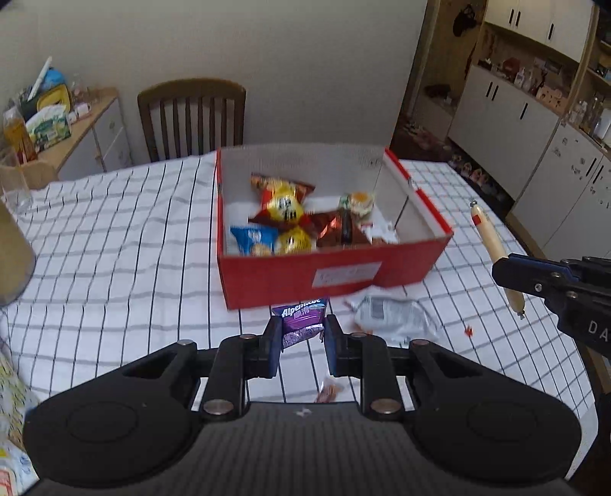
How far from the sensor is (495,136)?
1.78m

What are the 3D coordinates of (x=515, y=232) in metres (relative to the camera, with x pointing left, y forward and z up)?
(-1.658, 1.759, 0.172)

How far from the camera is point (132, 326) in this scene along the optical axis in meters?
0.30

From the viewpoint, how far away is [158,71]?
83.2 cm

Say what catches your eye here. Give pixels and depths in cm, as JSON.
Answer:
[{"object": "silver snack bag", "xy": [393, 318], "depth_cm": 33.0}, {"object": "purple Alpenliebe candy pack", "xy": [302, 319], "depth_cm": 14.9}, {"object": "small wrapped candy", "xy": [328, 393], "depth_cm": 27.4}, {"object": "red cardboard box", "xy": [336, 272], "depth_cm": 31.7}, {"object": "tiny red scrap", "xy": [469, 331], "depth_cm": 35.1}]

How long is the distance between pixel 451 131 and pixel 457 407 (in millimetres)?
2888

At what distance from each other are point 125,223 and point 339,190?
1.236 feet

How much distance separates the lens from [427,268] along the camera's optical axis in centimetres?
36.6

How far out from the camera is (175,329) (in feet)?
1.02

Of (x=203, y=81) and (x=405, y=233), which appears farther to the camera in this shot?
(x=203, y=81)

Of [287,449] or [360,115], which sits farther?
[360,115]

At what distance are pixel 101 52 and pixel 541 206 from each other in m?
2.65

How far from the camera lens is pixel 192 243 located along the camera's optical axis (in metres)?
0.40

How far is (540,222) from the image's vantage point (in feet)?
4.98

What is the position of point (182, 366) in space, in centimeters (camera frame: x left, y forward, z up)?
(3.6, 7.7, -3.4)

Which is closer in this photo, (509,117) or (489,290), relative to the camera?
(489,290)

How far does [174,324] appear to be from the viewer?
0.32m

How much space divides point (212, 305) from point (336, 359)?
10.86 inches
